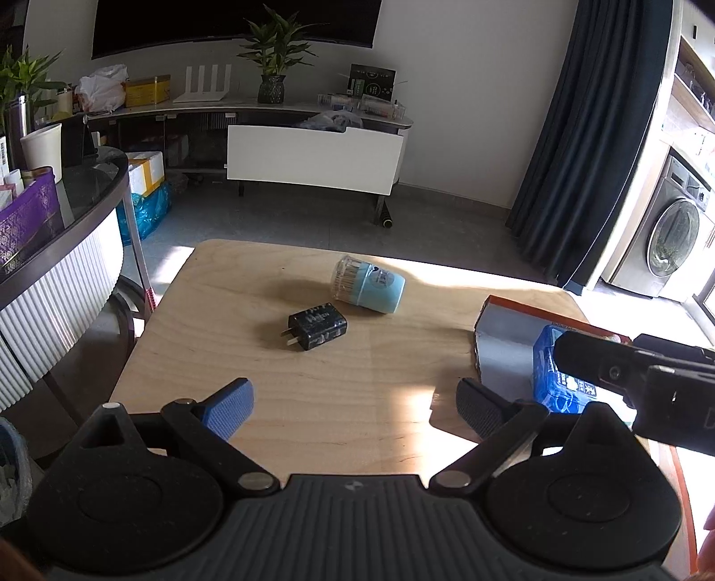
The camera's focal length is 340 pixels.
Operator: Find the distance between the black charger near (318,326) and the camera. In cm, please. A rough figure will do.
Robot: roughly 29 centimetres
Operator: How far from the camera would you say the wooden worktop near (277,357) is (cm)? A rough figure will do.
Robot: roughly 28 centimetres
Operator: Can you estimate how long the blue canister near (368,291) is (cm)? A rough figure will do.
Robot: roughly 7 centimetres
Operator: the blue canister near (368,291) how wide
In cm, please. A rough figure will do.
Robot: roughly 4 centimetres
